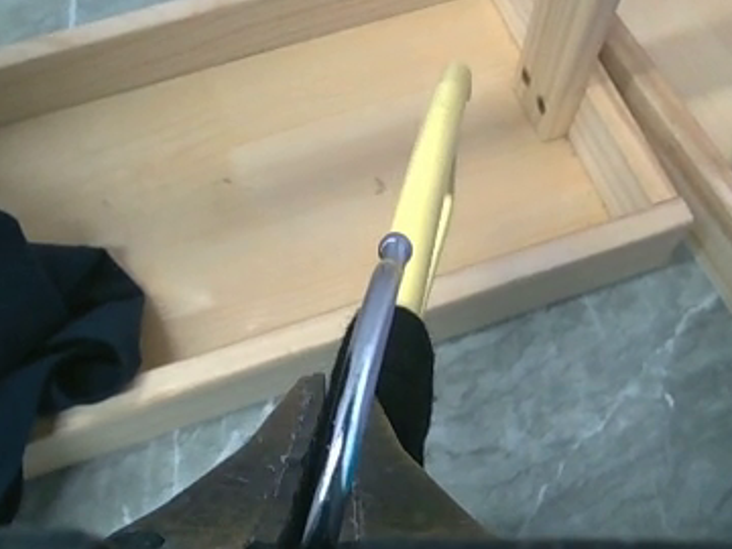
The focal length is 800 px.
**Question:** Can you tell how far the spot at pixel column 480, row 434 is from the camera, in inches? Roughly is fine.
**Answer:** Depth: 16 inches.

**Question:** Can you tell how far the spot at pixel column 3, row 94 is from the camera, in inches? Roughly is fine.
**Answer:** Depth: 19 inches.

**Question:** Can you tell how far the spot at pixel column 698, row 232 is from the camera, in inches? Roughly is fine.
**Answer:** Depth: 18 inches.

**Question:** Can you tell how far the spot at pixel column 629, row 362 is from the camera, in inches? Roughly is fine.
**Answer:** Depth: 17 inches.

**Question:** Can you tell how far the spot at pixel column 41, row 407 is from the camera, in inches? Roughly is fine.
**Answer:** Depth: 14 inches.

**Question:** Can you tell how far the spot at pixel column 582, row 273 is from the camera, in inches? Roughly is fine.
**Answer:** Depth: 17 inches.

